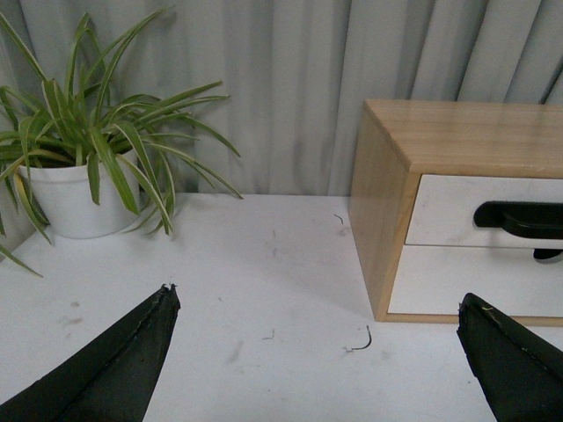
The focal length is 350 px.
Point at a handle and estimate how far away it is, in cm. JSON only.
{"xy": [530, 220], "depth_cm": 33.5}
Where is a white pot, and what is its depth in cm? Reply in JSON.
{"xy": [62, 189], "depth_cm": 49.6}
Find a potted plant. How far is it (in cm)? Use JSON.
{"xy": [73, 127], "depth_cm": 50.5}
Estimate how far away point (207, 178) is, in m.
0.67
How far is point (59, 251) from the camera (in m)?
0.54
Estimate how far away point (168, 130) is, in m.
0.63
